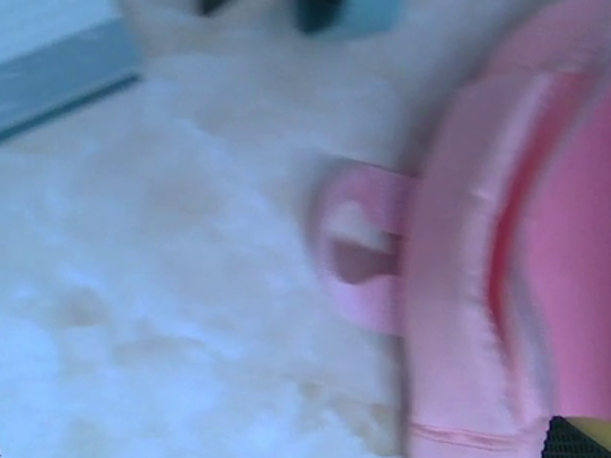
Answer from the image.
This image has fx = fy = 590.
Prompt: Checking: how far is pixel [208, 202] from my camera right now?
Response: About 0.212 m

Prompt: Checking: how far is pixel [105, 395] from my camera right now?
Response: About 0.196 m

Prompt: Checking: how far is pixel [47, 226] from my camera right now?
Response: About 0.185 m

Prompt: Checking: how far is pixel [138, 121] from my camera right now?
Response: About 0.198 m

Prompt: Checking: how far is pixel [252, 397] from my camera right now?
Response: About 0.223 m

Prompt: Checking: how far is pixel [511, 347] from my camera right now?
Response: About 0.204 m

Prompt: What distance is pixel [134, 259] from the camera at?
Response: About 0.200 m

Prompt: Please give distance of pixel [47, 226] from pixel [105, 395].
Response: About 0.061 m

